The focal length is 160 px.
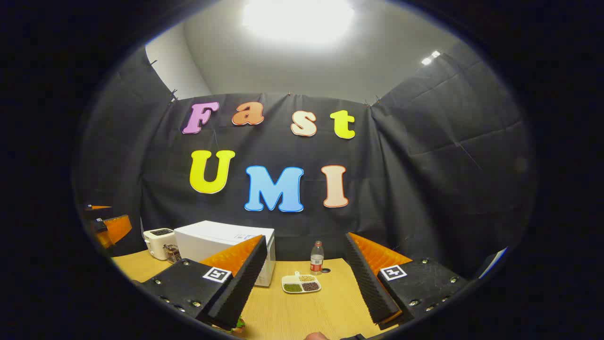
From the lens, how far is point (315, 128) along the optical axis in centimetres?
104.0

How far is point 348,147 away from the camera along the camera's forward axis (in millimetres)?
1046

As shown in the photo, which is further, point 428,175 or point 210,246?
point 428,175

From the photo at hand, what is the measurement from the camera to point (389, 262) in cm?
8.0

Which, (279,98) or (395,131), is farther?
(279,98)

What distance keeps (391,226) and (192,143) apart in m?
1.480

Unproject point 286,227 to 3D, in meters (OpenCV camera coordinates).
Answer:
(-0.099, 0.358, 0.823)

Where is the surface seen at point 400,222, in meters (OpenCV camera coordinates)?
(0.588, 0.338, 0.737)

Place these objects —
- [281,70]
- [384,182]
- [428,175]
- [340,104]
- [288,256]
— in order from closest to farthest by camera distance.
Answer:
[428,175] → [288,256] → [384,182] → [340,104] → [281,70]

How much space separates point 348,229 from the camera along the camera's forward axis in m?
0.876

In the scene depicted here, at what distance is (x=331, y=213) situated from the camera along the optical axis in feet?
2.925

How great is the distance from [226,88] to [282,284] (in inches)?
120.85

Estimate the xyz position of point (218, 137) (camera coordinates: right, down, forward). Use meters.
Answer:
(-0.574, -0.278, 0.887)

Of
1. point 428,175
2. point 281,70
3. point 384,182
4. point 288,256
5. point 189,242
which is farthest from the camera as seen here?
point 281,70

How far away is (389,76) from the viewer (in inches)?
65.90

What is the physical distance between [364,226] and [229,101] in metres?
1.427

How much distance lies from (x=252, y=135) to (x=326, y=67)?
183.7 cm

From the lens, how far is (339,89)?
2175 millimetres

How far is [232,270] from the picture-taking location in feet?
0.244

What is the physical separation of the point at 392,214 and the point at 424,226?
25.3 centimetres

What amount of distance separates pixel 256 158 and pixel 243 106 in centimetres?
50.5

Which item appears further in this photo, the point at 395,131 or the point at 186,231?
the point at 395,131

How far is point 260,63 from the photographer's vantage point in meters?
1.669
